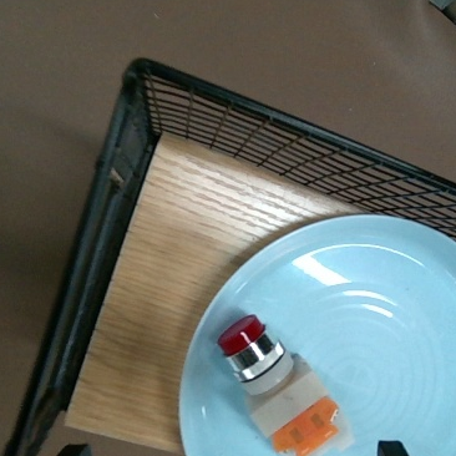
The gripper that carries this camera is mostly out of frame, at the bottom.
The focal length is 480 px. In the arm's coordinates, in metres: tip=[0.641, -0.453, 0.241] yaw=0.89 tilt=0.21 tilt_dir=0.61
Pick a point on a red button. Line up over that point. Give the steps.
Red button: at (243, 333)
Where the gripper would land: (215, 374)
Gap right in the image ≈ 0.012 m
Gap up in the image ≈ 0.025 m
Image right, in the arm's axes = (cos(yaw), sin(yaw)) = (cos(0.89), sin(0.89)) = (0.629, 0.777)
Image up, in the arm's axes = (-sin(yaw), cos(yaw)) = (-0.777, 0.629)
Move = gap right × image right + gap up × image up = 0.012 × (0.629, 0.777) + 0.025 × (-0.777, 0.629) = (-0.012, 0.025) m
Goal = tip + move = (0.641, -0.453) + (-0.012, 0.025) = (0.629, -0.428) m
Distance to move = √((-0.012)² + 0.025²) = 0.028 m
Lined up before the move (within 0.02 m)? 0.028 ≥ 0.02, so no
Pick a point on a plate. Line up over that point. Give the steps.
Plate: at (398, 318)
Where the gripper would land: (215, 374)
Gap right in the image ≈ 0.101 m
Gap up in the image ≈ 0.020 m
Image right, in the arm's axes = (cos(yaw), sin(yaw)) = (cos(0.89), sin(0.89)) = (0.629, 0.777)
Image up, in the arm's axes = (-sin(yaw), cos(yaw)) = (-0.777, 0.629)
Move = gap right × image right + gap up × image up = 0.101 × (0.629, 0.777) + 0.020 × (-0.777, 0.629) = (0.048, 0.091) m
Goal = tip + move = (0.641, -0.453) + (0.048, 0.091) = (0.689, -0.362) m
Distance to move = √(0.048² + 0.091²) = 0.103 m
Lined up before the move (within 0.02 m)? 0.103 ≥ 0.02, so no
